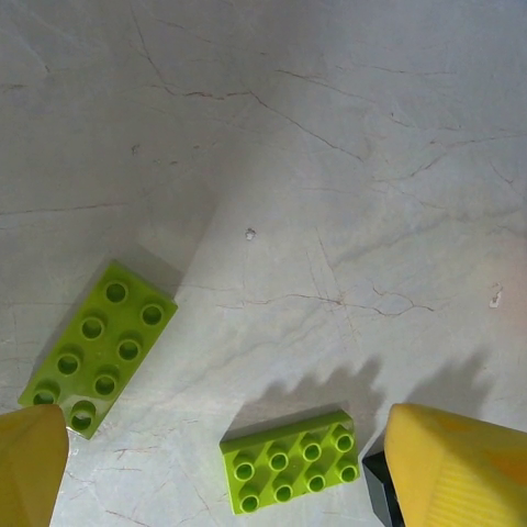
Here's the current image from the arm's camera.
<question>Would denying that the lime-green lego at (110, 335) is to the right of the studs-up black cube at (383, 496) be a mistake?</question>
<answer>No</answer>
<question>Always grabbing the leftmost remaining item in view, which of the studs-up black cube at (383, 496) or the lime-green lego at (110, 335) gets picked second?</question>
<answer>The studs-up black cube</answer>
